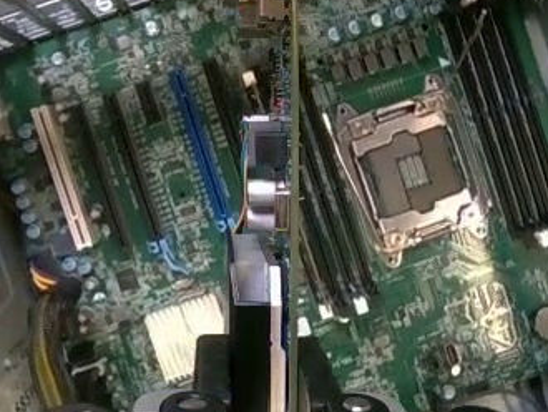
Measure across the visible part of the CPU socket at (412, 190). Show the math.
True span ~ 8.2 cm
Edge pixels: (385, 106), (428, 237)
Apparent span = sqrt((428 - 385)**2 + (237 - 106)**2) = 138 px
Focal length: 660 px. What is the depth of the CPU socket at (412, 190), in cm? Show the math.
Distance = focal length * true span / apparent span = 660 * 8.2 / 138 = 39.2 cm
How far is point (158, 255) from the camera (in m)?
0.389
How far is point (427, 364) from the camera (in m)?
0.394
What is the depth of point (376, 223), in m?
0.388
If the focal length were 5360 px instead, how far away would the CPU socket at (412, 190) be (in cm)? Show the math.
Distance = focal length * true span / apparent span = 5360 * 8.2 / 138 = 318.5 cm
